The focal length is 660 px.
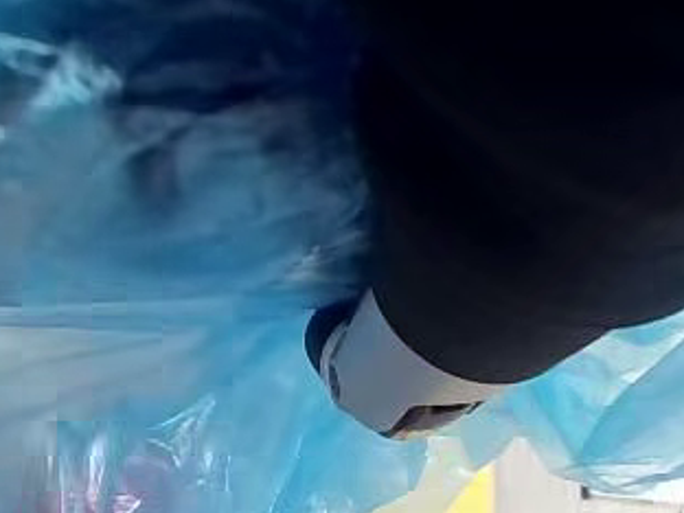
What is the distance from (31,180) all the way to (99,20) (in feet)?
0.101

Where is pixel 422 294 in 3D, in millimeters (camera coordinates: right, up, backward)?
(12, -6, -96)

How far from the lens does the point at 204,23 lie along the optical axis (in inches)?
3.79

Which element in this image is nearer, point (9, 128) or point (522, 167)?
point (522, 167)

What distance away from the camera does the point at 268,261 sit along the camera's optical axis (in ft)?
0.424

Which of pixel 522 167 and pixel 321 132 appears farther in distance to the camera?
pixel 321 132

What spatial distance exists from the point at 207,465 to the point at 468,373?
0.072 metres

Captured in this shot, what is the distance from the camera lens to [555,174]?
2.51 inches

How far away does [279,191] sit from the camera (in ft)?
0.389

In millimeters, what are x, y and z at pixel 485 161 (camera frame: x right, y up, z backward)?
(15, 10, -68)

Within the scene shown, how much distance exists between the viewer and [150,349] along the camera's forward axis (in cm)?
14.7

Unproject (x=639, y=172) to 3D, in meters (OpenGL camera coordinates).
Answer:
(0.028, 0.008, -0.061)

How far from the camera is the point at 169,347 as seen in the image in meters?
0.146

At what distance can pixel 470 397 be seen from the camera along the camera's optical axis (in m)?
0.109

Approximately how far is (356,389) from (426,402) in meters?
0.015

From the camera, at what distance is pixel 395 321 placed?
105 millimetres

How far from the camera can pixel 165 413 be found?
14.8 cm

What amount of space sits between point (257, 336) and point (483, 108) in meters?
0.089

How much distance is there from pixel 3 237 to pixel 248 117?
0.051 m

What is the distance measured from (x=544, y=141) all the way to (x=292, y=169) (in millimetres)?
60
